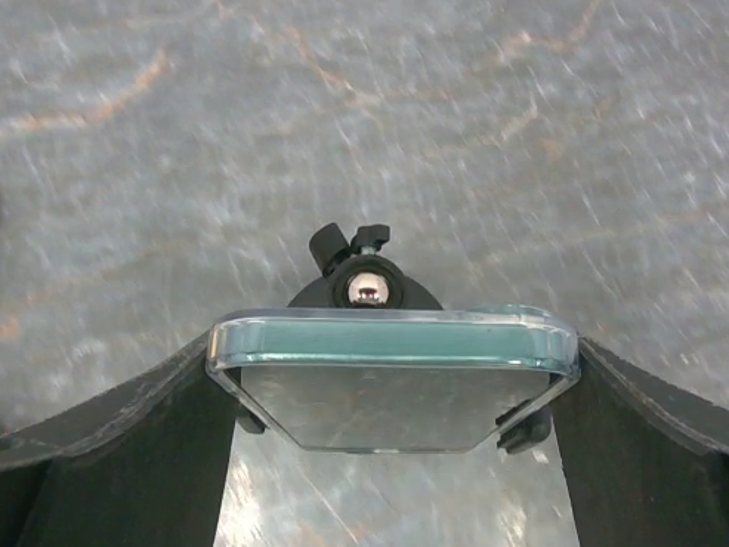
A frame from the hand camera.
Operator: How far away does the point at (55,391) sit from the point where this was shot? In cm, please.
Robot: 37.8
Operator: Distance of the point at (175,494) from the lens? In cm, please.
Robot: 10.2
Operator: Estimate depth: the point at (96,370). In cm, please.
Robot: 38.0
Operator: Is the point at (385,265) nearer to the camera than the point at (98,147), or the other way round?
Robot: point at (385,265)
